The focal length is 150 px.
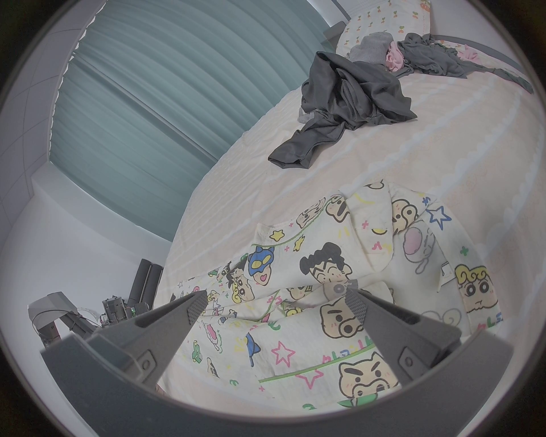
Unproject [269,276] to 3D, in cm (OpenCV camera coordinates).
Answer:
(-0.4, 7.0, 17.3)

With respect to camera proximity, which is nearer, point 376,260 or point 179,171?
point 376,260

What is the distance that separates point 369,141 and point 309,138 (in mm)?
120

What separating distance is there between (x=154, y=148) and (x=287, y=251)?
177.4cm

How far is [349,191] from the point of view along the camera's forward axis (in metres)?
0.183

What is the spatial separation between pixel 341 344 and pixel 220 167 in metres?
1.032

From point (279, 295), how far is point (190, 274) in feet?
1.217

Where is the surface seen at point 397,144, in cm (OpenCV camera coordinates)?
(17.8, -10.7, 15.6)

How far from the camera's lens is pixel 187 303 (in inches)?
2.65

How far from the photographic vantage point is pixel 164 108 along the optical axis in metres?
0.943

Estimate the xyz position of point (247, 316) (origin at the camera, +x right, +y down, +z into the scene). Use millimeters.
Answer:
(-36, 139, 186)

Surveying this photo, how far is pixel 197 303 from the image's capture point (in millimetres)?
76

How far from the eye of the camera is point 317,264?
0.470 feet

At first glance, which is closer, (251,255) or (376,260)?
(376,260)

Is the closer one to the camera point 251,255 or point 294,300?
point 294,300

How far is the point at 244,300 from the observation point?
19.1cm

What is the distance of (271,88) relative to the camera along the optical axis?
1.016m

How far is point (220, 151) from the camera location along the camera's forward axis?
135.3 cm

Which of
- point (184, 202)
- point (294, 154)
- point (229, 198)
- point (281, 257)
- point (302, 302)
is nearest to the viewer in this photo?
point (302, 302)

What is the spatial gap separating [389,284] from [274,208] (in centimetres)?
21.4

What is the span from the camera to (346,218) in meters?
0.131

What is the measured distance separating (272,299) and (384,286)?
0.134 meters

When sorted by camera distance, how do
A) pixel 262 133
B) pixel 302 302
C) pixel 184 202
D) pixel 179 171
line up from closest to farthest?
1. pixel 302 302
2. pixel 262 133
3. pixel 179 171
4. pixel 184 202
